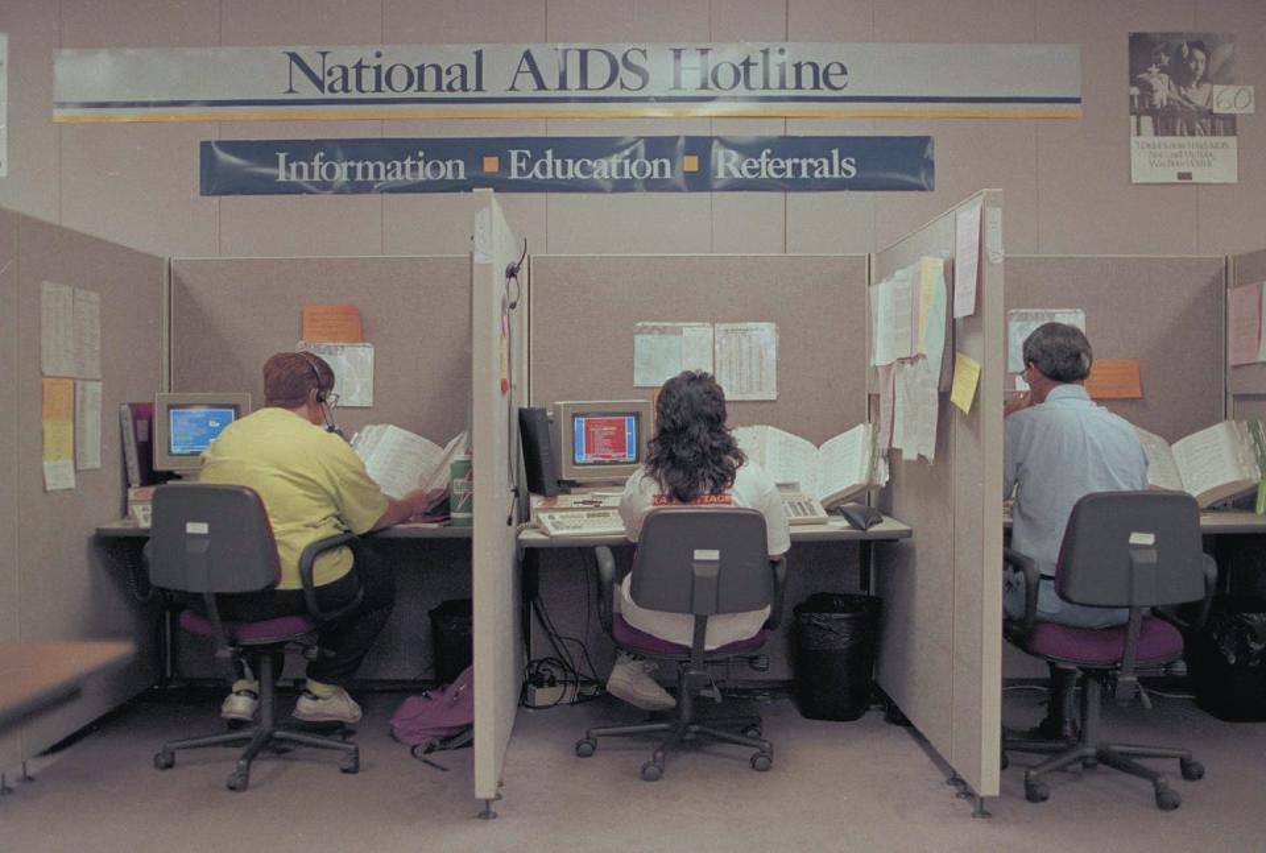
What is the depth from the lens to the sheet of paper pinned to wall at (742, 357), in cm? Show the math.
Opposite edges: (746, 322), (746, 401)
True span parallel to the image plane ≈ 25.7 cm
Apparent span = 401 − 322 = 79 px
Focal length ≈ 930 px
Distance from the camera = focal length × true span ÷ apparent span = 930 × 25.7 ÷ 79 = 302.5 cm
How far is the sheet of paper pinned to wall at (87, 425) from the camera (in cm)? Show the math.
Opposite edges: (89, 380), (89, 470)
True span parallel to the image plane ≈ 25.3 cm
Apparent span = 470 − 380 = 90 px
Distance from the camera = focal length × true span ÷ apparent span = 930 × 25.3 ÷ 90 = 261.4 cm
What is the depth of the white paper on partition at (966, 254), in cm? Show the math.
Opposite edges: (969, 207), (963, 318)
True span parallel to the image plane ≈ 25.6 cm
Apparent span = √((969 − 963)² + (318 − 207)²) = 111 px
Distance from the camera = focal length × true span ÷ apparent span = 930 × 25.6 ÷ 111 = 214.5 cm
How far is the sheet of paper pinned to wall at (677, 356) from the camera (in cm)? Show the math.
Opposite edges: (632, 354), (713, 354)
True span parallel to the image plane ≈ 26.1 cm
Apparent span = 713 − 632 = 81 px
Distance from the camera = focal length × true span ÷ apparent span = 930 × 26.1 ÷ 81 = 299.7 cm
